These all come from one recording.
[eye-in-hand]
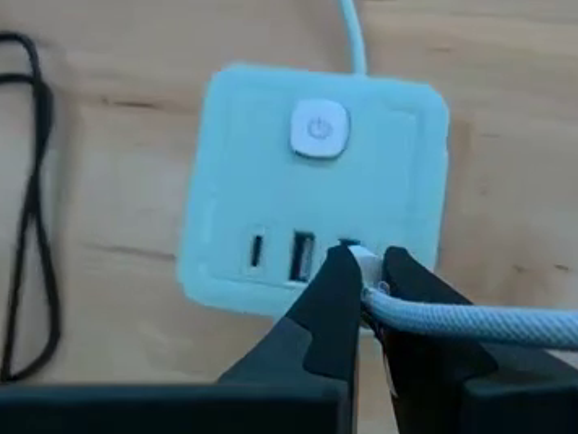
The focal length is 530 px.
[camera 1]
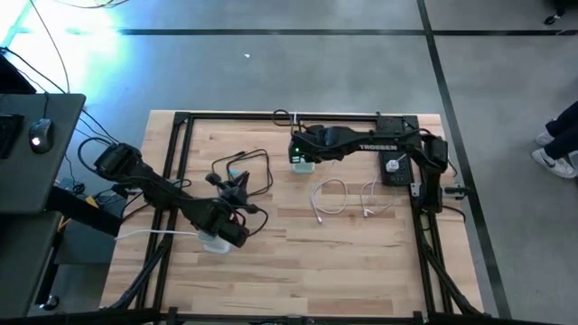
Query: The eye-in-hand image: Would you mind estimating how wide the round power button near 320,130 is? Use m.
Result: 0.015 metres
